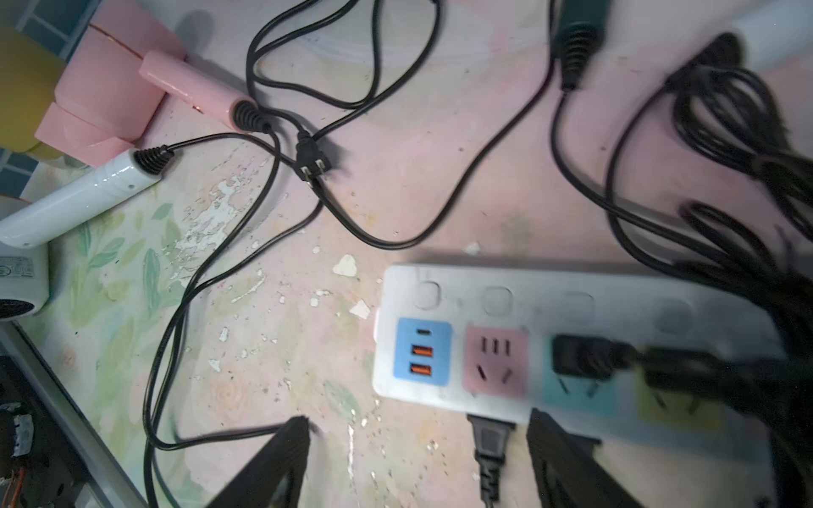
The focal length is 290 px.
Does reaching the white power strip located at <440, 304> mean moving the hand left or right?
With the gripper as reference, the white power strip located at <440, 304> sits to the right.
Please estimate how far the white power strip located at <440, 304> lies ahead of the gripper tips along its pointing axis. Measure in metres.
For the fingertips to be even with the white power strip located at <440, 304>, the arm must advance 0.081 meters.
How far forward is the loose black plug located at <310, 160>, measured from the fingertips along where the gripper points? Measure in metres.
The approach-axis offset between the TCP and the loose black plug located at <310, 160> is 0.173 meters.
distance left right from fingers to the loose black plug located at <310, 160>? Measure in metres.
In the left-right direction, the loose black plug located at <310, 160> is displaced from the claw by 0.080 meters left.
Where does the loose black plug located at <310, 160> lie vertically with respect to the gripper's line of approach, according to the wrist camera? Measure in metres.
In the wrist view, the vertical jog that puts the tool tip in line with the loose black plug located at <310, 160> is 0.054 meters up.
